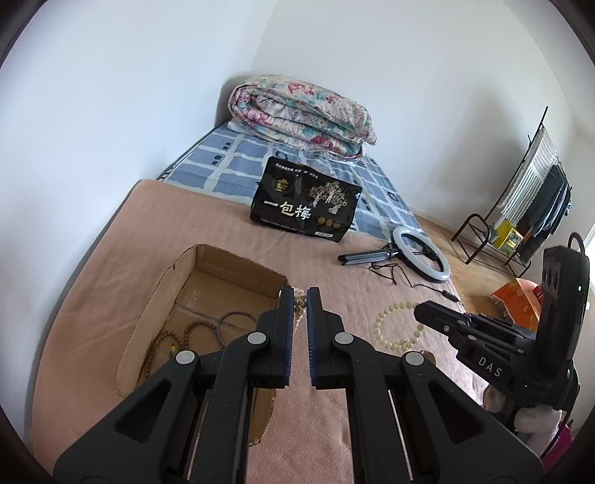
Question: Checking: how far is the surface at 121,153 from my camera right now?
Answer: About 339 millimetres.

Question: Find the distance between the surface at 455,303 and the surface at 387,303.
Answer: About 304 millimetres.

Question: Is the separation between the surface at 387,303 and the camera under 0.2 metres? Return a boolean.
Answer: False

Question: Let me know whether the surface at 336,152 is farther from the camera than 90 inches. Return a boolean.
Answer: False

